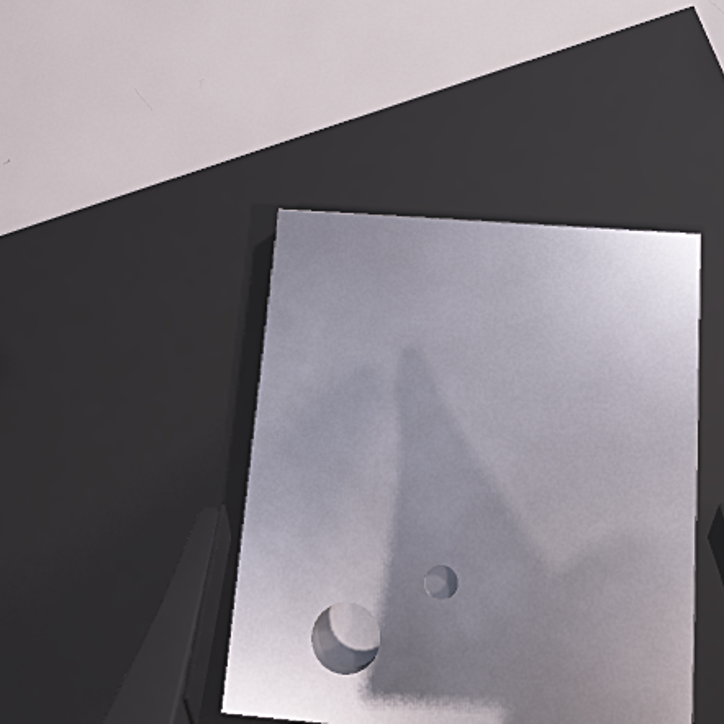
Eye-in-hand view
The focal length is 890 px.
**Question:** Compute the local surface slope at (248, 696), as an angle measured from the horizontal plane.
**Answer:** 0°

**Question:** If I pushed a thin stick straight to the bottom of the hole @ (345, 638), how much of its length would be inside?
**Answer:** 0.9cm

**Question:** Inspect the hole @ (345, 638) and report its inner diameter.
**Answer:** 1.5cm

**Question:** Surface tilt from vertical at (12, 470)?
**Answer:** 90°

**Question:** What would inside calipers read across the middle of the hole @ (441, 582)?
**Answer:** 0.8cm

